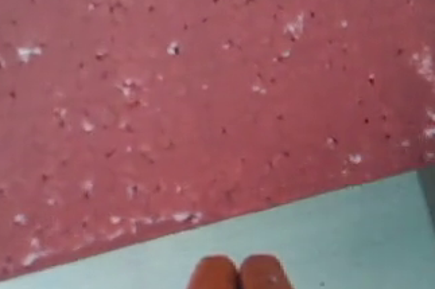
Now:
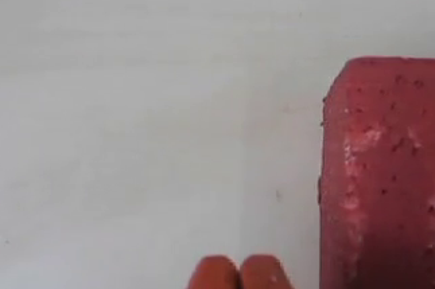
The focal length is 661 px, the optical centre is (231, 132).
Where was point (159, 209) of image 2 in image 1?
out of view
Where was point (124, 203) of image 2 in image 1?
out of view
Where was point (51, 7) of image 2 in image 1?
out of view
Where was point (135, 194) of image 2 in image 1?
out of view
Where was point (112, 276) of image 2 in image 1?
out of view
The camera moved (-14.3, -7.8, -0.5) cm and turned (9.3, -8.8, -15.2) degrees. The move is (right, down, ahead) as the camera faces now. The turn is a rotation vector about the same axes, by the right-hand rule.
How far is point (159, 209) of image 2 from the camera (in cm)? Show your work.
Same point in image 1: out of view, so can't triangulate
Depth by eye ~ 19.9 cm
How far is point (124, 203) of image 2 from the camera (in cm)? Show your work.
Same point in image 1: out of view, so can't triangulate
Depth by eye ~ 19.9 cm
